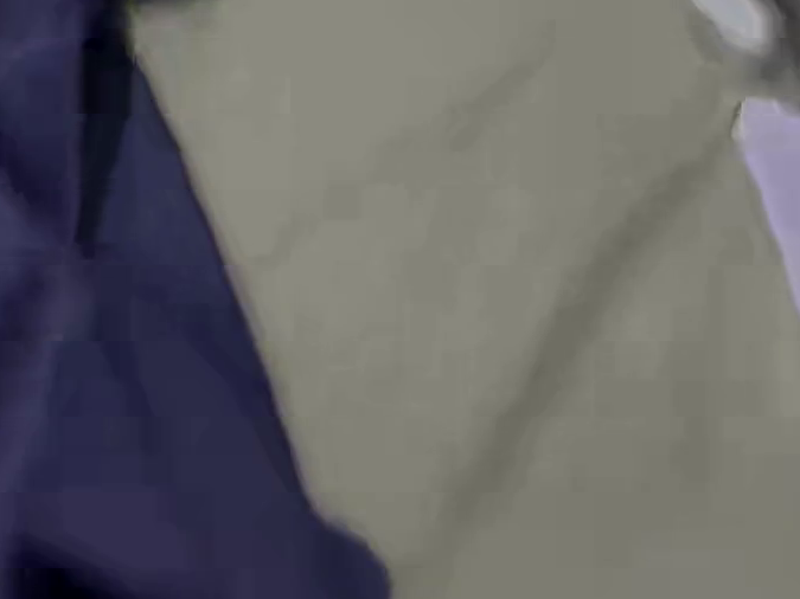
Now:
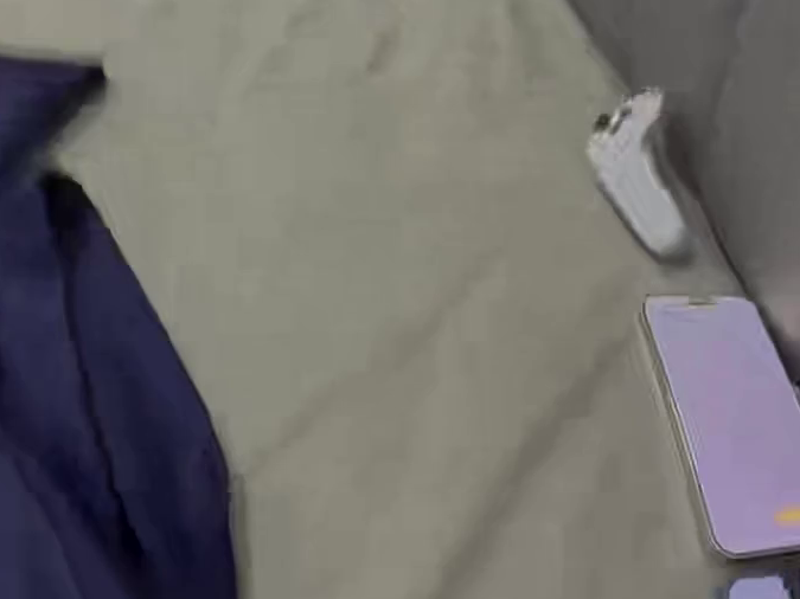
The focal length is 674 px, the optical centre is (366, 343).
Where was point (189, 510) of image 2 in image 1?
[182, 317]
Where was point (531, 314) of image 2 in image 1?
[604, 113]
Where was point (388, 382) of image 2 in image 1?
[436, 174]
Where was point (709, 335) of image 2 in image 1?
out of view
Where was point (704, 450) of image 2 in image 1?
out of view
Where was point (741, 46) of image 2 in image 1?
out of view
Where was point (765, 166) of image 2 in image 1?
out of view
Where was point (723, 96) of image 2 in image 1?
out of view
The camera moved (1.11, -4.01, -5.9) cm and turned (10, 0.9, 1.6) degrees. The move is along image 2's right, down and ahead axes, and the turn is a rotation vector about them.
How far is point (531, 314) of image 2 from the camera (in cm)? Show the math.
Match in image 1: (604, 113)
Lens distortion: too large to triangulate
Depth ≈ 35.1 cm
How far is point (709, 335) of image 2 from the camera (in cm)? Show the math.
Match in image 1: out of view, so can't triangulate
Depth ≈ 33.3 cm
